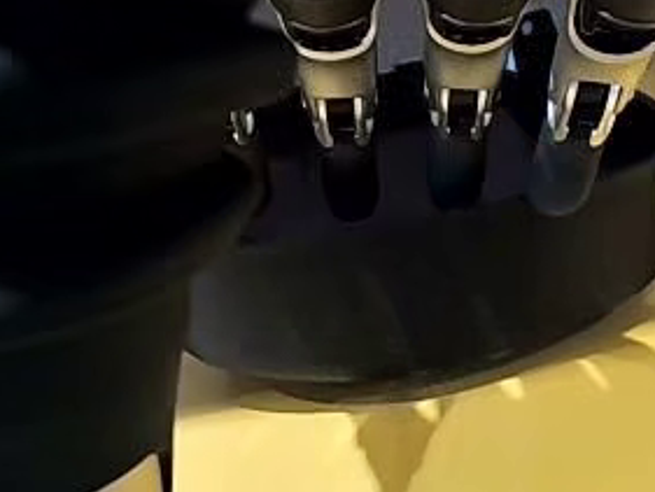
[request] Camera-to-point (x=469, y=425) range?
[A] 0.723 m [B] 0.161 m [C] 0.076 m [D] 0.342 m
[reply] B
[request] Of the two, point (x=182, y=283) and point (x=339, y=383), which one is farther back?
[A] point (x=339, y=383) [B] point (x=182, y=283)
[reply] A
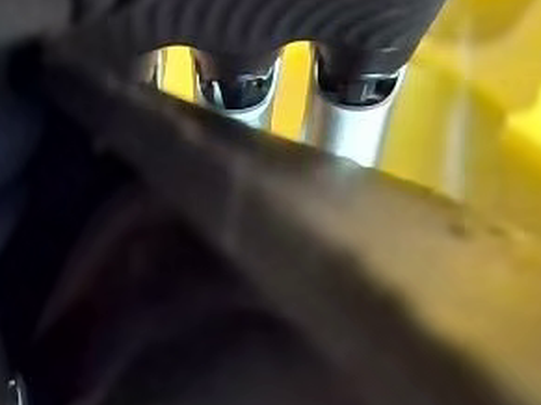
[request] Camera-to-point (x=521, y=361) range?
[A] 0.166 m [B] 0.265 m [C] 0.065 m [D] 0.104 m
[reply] C
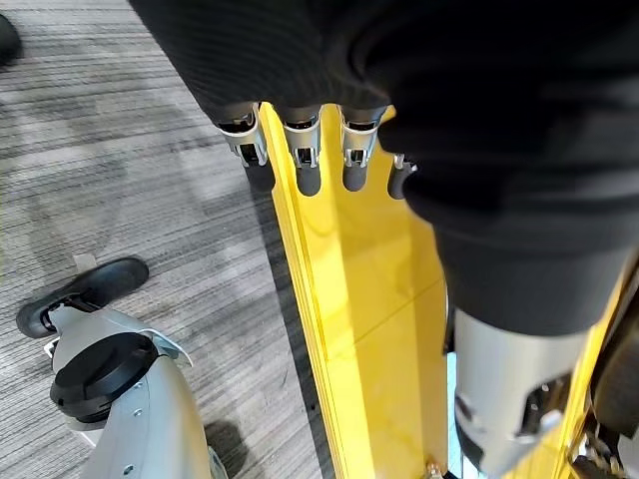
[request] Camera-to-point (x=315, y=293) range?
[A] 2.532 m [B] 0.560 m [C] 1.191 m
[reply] B
